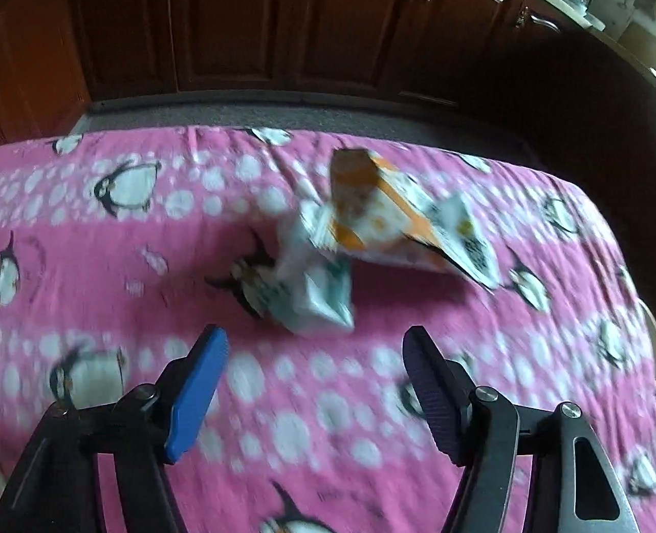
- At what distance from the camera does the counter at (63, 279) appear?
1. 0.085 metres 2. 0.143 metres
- 2
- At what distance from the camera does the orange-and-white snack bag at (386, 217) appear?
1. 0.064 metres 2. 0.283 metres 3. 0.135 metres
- 3
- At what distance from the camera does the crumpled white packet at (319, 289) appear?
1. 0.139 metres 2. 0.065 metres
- 1
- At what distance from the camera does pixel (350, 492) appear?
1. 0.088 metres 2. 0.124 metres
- 2
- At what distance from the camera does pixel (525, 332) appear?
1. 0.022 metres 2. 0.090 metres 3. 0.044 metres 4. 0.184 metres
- 4
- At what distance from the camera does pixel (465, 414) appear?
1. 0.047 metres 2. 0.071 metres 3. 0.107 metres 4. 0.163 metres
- 2
